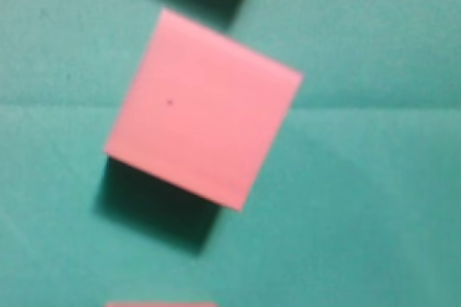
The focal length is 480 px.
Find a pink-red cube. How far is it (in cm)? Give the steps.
Location: (207, 105)
Opposite edges: (170, 182), (233, 42)
Apparent size = √((233 - 170)² + (182 - 42)²) = 154 px
True size ≈ 3.0 cm
Depth = focal length × true size / apparent size = 480 × 3.0 / 154 = 9.4 cm
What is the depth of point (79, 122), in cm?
12.0
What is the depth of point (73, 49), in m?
0.12
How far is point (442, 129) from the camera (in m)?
0.13
